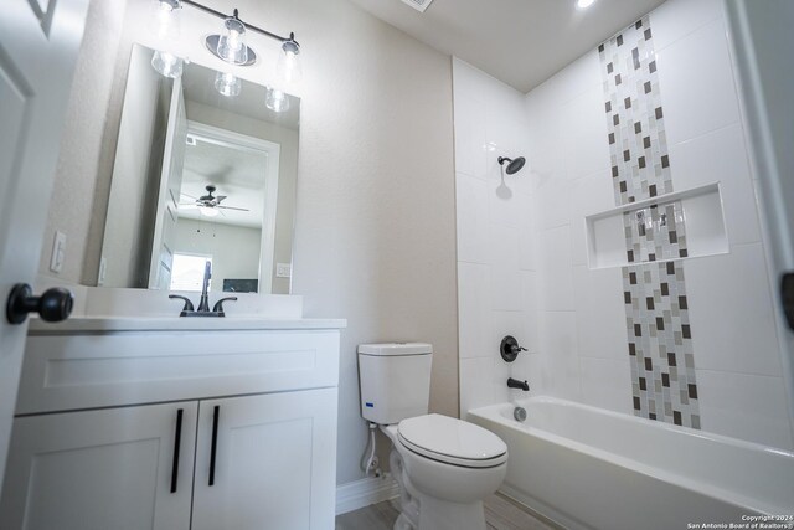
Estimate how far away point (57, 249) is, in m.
0.95
